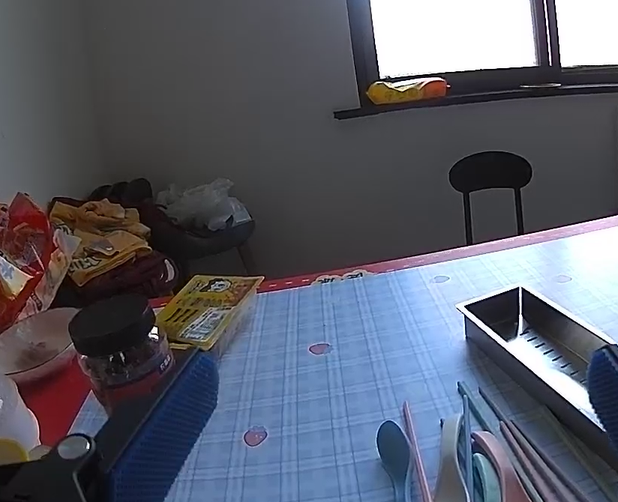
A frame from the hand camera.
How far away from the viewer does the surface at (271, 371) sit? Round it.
Approximately 0.54m.
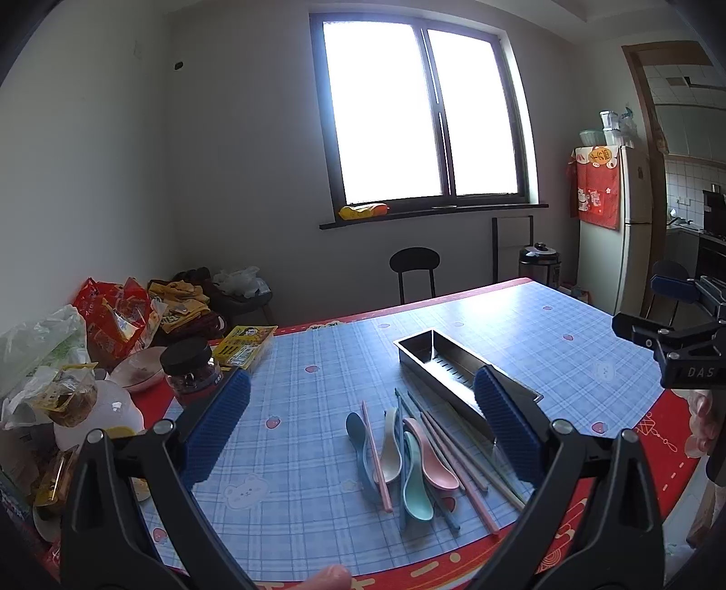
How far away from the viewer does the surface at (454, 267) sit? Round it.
Approximately 1.60m.
